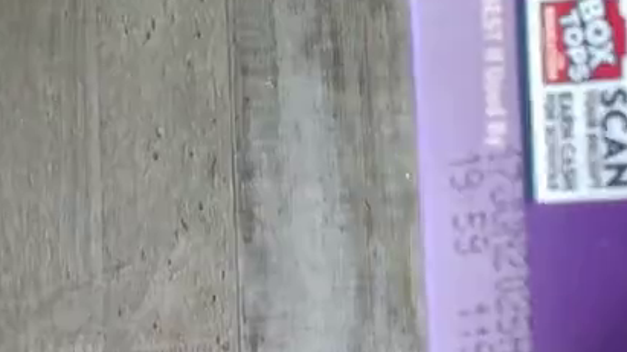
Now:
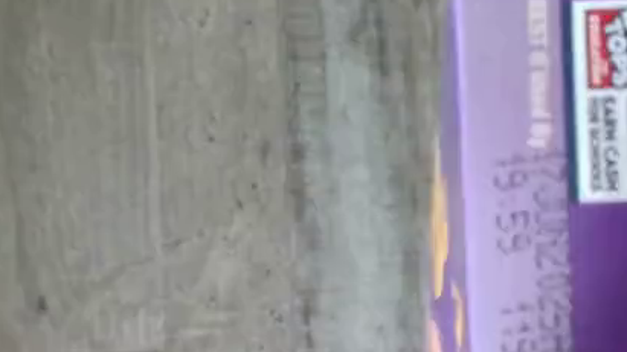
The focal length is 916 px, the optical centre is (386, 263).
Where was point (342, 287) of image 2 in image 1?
[292, 313]
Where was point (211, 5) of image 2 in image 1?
[157, 16]
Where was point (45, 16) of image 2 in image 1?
out of view
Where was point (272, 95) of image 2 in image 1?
[220, 110]
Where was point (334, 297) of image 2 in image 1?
[284, 325]
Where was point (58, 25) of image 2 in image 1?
out of view
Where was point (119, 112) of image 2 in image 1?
[60, 128]
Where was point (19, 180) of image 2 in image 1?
out of view
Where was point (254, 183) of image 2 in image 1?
[200, 203]
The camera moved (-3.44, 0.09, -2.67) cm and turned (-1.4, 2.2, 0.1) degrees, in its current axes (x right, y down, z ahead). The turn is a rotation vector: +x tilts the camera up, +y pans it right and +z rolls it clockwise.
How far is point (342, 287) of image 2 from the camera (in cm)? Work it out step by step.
Match in image 1: (292, 313)
Lens distortion: small
Corrected for the turn = (292, 313) rotated by (1.4, -2.2, -0.1) degrees = (256, 291)
Disparity in x = 256 - 342 = -86 px
Pixels from centre = 256 - 386 = -130 px
Depth = (focal length × move right - pixels from centre × move ahead) / disparity = (916 × (-3.44) - (-130) × (-2.67)) / (-86) = (-3151.04 - 347.1) / (-86) = -3498.14 / (-86) = 40.7 cm
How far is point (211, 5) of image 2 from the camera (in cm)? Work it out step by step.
Match in image 1: (157, 16)
Lens distortion: small
Corrected for the turn = (157, 16) rotated by (1.4, -2.2, -0.1) degrees = (117, -10)
Disparity in x = 117 - 211 = -94 px
Pixels from centre = 117 - 386 = -269 px
Depth = (focal length × move right - pixels from centre × move ahead) / disparity = (916 × (-3.44) - (-269) × (-2.67)) / (-94) = (-3151.04 - 718.23) / (-94) = -3869.27 / (-94) = 41.2 cm
